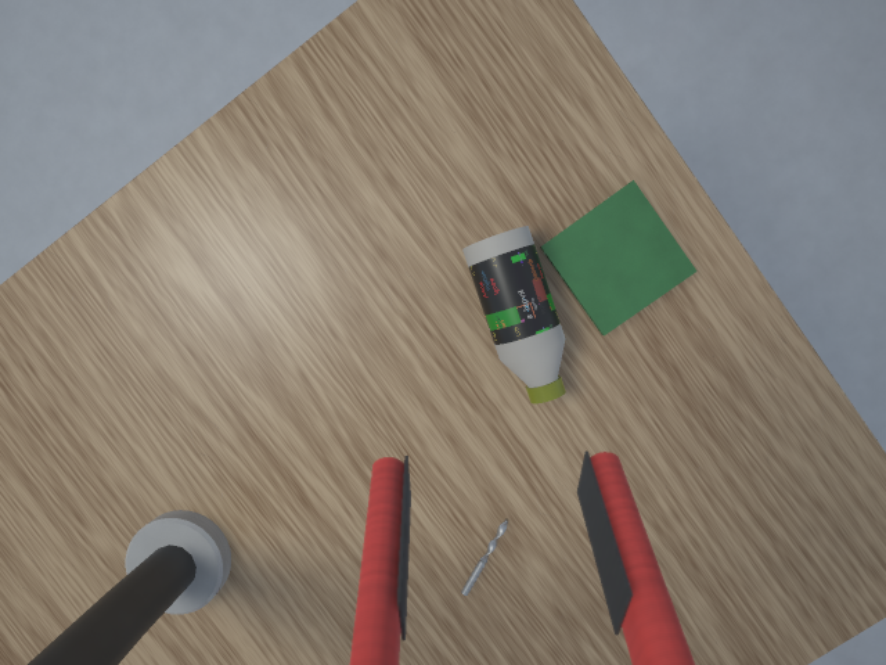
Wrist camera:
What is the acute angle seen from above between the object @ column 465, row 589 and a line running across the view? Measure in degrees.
61°
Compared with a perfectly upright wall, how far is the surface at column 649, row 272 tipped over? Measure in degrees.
90°
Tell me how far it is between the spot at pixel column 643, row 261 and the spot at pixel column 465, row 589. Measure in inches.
12.8 inches
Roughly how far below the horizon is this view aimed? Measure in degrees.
85°
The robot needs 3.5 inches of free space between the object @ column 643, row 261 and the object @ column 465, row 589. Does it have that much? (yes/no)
Yes
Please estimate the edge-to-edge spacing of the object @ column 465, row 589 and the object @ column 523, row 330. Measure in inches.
4.5 inches
